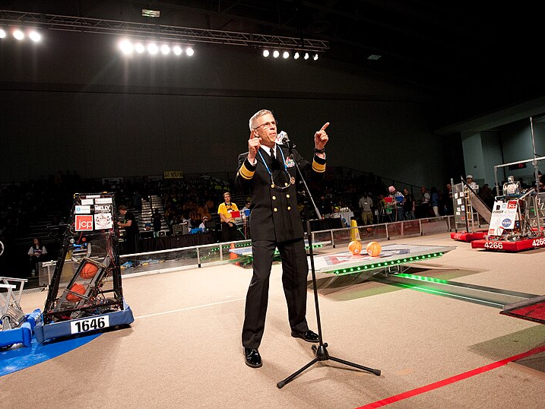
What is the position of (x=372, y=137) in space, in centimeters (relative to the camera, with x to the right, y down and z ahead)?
(570, -379, 2041)

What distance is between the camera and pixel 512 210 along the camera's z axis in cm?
691

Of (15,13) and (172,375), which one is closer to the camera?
(172,375)

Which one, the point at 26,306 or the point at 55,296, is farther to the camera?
the point at 26,306

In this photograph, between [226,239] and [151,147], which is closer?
[226,239]

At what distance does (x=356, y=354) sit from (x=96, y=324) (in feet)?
8.35

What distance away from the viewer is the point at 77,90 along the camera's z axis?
582 inches

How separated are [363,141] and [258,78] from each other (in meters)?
7.22

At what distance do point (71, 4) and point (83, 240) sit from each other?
42.4 ft

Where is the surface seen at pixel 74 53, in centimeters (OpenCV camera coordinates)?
(-783, -598, 1380)

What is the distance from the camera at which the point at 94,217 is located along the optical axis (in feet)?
11.7

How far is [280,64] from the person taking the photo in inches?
664

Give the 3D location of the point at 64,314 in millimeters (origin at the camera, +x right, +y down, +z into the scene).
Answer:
(-2032, 1075, 3406)

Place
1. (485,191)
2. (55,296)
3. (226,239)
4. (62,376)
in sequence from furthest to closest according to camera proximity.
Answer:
1. (485,191)
2. (226,239)
3. (55,296)
4. (62,376)

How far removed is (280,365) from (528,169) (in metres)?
22.8

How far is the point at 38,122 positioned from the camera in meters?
14.7

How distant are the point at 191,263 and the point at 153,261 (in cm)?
90

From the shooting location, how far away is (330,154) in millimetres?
19366

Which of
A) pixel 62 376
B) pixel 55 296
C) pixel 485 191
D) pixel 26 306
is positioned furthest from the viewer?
pixel 485 191

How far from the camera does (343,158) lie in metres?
19.8

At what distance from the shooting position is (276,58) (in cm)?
1667

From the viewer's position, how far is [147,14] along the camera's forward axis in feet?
39.4

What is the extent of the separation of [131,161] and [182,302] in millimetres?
12991
